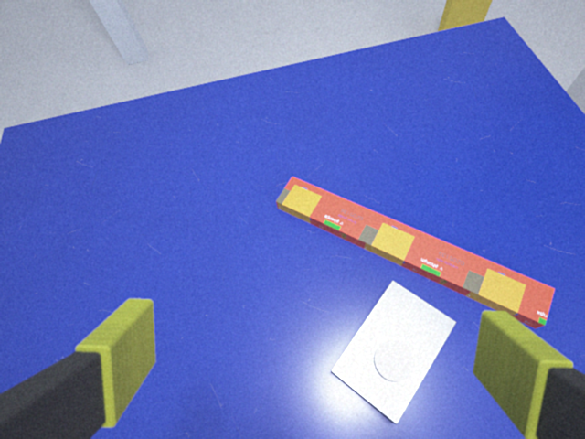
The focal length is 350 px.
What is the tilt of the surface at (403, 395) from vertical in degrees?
90
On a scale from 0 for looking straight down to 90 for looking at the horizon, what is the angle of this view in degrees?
28
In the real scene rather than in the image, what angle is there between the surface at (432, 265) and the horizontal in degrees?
0
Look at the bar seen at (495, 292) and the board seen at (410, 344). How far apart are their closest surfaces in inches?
0.9
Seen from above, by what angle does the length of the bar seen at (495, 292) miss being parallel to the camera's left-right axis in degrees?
30
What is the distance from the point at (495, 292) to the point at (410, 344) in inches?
3.5
